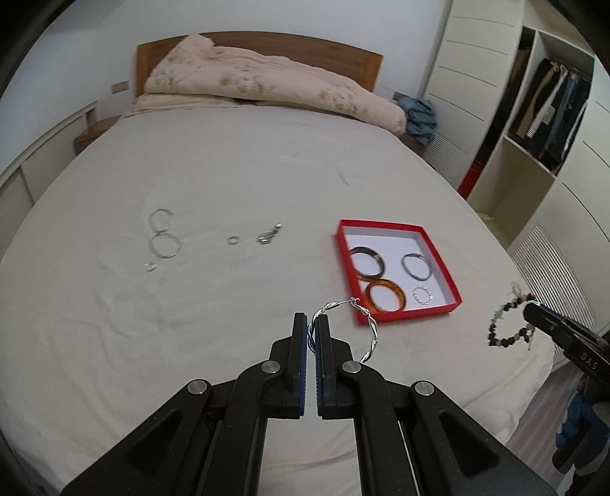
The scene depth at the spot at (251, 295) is 34.3 cm.
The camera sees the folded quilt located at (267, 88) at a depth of 100.6 cm.
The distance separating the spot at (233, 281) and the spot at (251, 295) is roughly 3.9 cm.
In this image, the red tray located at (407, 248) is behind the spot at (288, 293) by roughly 11.8 cm.
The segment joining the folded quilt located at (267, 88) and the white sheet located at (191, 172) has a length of 83.3 cm.
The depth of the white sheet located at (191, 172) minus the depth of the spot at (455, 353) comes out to 20.9 cm.
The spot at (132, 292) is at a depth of 29.4 cm.
